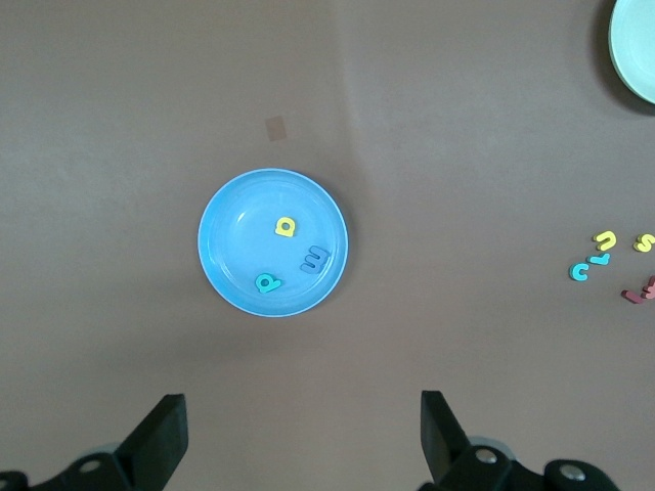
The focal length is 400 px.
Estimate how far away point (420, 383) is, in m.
0.575
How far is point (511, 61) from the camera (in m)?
0.511
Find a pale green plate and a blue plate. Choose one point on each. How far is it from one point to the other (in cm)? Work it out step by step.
Pale green plate: pixel (637, 46), depth ≈ 49.6 cm
Blue plate: pixel (233, 223), depth ≈ 53.6 cm
Gap across the image ≈ 56.1 cm
Depth gap = 53.6 - 49.6 = 4.0 cm
Distance = sqrt(gap across the image^2 + depth gap^2) = sqrt(56.1^2 + 4.0^2) = 56.2 cm
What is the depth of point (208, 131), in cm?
52.5
